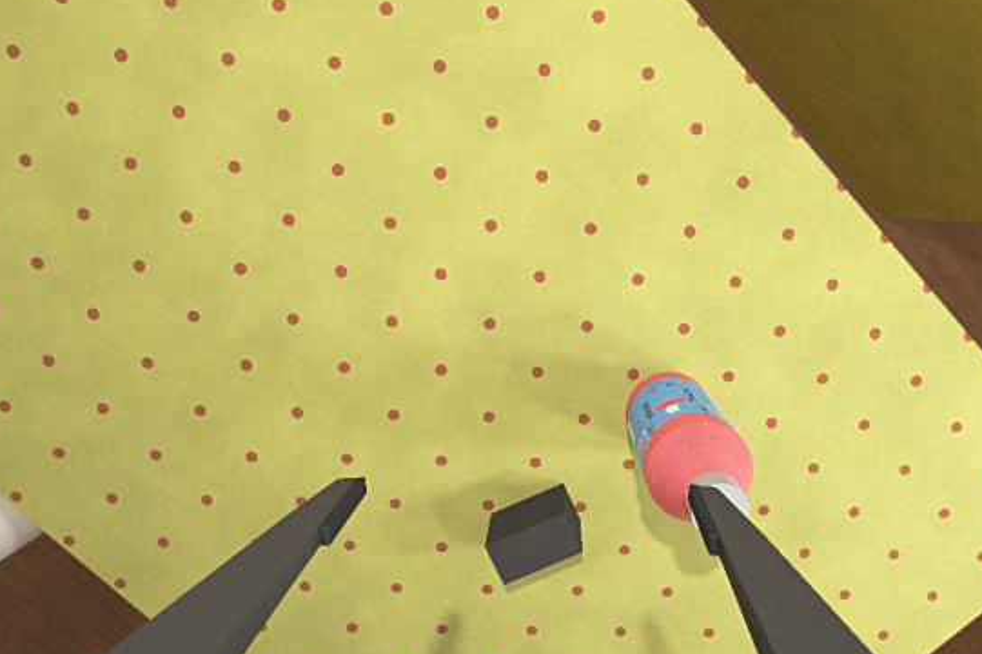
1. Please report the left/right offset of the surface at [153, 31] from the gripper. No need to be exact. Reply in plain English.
Looks like 27 centimetres to the left.
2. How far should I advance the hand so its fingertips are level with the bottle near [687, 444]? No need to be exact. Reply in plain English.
17 centimetres forward.
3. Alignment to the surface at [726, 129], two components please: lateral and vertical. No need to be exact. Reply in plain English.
Roughly 12 centimetres to the right and 12 centimetres up.
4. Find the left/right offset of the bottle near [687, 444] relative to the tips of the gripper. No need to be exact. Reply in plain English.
8 centimetres to the right, roughly.
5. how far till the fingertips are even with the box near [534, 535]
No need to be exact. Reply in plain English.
23 centimetres from the fingertips.
